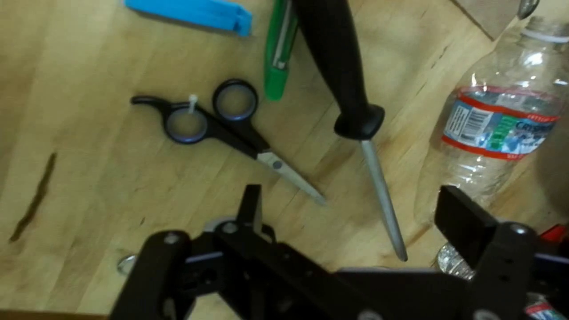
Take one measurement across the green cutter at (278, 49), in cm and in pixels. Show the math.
Physical span ≈ 1.6 cm
Edges: (264, 47), (290, 52)
Apparent span = √((290 - 264)² + (52 - 47)²) = 26 px
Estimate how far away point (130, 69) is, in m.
0.181
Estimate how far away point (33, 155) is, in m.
0.194
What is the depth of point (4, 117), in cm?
17.7
